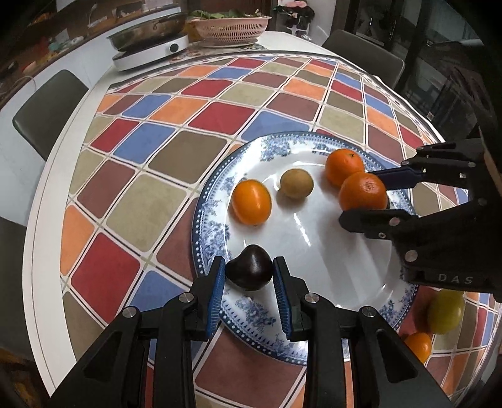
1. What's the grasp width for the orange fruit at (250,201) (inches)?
1.2 in
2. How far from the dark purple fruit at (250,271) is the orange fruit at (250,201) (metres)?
0.051 m
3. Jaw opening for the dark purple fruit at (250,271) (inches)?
1.1 in
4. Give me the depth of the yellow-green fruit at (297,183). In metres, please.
0.152 m
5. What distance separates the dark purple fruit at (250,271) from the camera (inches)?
4.2 in
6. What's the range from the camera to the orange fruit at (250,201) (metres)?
0.137 m
